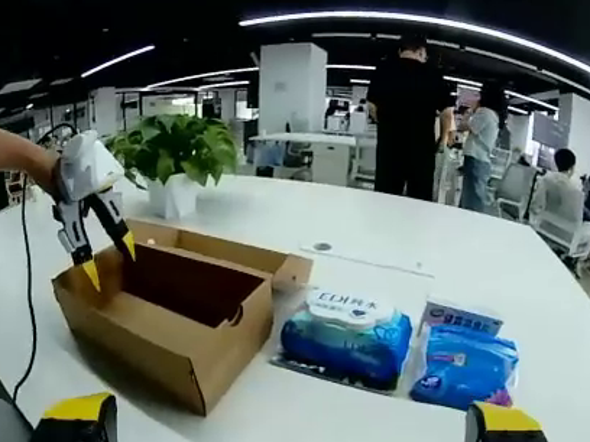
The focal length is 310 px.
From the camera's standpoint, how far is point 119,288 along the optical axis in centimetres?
45.8

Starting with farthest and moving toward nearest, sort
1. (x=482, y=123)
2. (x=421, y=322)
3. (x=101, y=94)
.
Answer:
(x=101, y=94), (x=482, y=123), (x=421, y=322)

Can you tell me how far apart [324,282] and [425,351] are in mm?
255

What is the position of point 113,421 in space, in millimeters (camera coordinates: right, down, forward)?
(-69, 72, 81)

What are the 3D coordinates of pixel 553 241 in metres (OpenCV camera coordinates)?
(2.198, 0.085, 1.923)

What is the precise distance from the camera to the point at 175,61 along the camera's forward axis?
16.879 ft

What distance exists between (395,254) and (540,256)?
1.616 ft

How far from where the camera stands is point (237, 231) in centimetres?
73.7

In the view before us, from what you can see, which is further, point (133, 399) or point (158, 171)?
point (158, 171)

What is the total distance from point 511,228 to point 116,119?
22.829ft

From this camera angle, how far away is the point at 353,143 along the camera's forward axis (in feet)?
10.547

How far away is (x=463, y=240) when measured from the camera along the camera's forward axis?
29.37 inches

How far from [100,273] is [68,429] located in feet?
1.429

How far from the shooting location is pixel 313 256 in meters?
0.623

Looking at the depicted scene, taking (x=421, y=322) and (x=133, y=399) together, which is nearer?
(x=133, y=399)

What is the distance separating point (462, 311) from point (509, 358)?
9.7cm

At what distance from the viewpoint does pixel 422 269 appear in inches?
22.87

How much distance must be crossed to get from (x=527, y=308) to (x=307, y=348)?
0.444 m

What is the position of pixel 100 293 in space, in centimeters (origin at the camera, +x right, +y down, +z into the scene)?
(-31.9, 11.0, 41.8)

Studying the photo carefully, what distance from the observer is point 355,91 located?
6009 millimetres

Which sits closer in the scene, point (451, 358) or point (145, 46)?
point (451, 358)

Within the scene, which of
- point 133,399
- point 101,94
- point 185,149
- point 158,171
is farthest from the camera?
point 101,94

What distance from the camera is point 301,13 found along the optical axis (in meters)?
3.673
